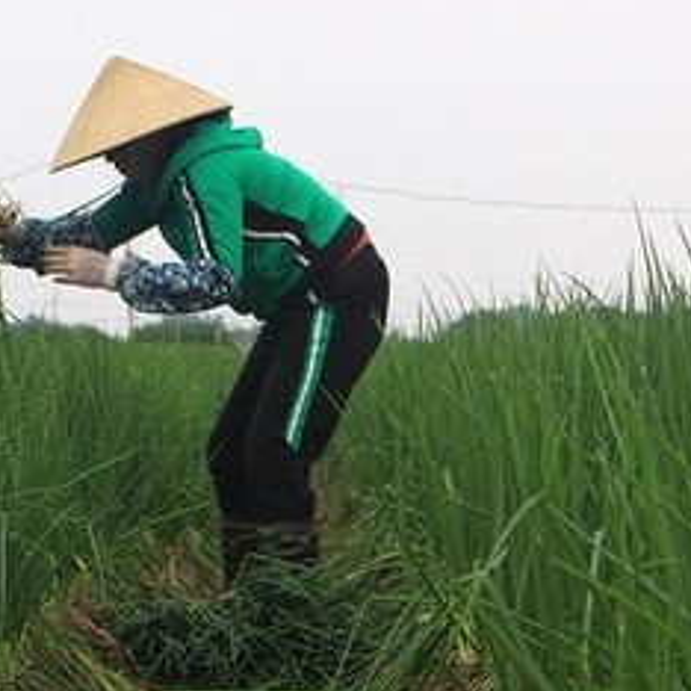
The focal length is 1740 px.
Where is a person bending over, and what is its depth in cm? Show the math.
Location: (225, 264)
Edge pixels: (119, 57), (314, 559)
Size in pixels = √((314 - 119)² + (559 - 57)²) = 539 px
Real size ≈ 124.7 cm
Distance = focal length · real size / size in pixels = 1740 · 124.7 / 539 = 402.6 cm
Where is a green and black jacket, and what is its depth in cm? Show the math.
Location: (217, 228)
Edge pixels: (13, 255), (358, 222)
Size in pixels = √((358 - 13)² + (255 - 222)²) = 347 px
Real size ≈ 79.3 cm
Distance = focal length · real size / size in pixels = 1740 · 79.3 / 347 = 397.6 cm
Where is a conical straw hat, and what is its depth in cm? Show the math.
Location: (131, 110)
Edge pixels: (63, 137), (196, 87)
Size in pixels = √((196 - 63)² + (137 - 87)²) = 142 px
Real size ≈ 32.6 cm
Distance = focal length · real size / size in pixels = 1740 · 32.6 / 142 = 399.5 cm
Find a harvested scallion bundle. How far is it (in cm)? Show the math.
Location: (261, 633)
Edge pixels: (128, 648), (388, 618)
Size in pixels = √((388 - 128)² + (648 - 618)²) = 262 px
Real size ≈ 51.5 cm
Distance = focal length · real size / size in pixels = 1740 · 51.5 / 262 = 342.0 cm
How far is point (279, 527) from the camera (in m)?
3.98
